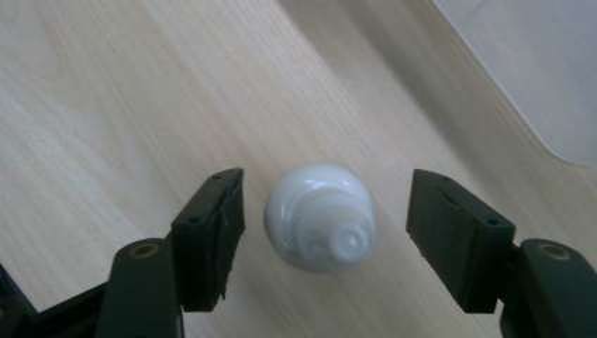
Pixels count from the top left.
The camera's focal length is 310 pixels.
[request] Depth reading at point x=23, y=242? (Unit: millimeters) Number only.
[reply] 124
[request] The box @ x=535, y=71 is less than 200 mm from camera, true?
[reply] Yes
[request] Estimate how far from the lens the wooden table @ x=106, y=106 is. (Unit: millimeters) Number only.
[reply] 127
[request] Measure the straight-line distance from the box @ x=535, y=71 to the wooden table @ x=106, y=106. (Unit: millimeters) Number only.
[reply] 191
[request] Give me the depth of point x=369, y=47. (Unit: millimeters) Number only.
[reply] 135
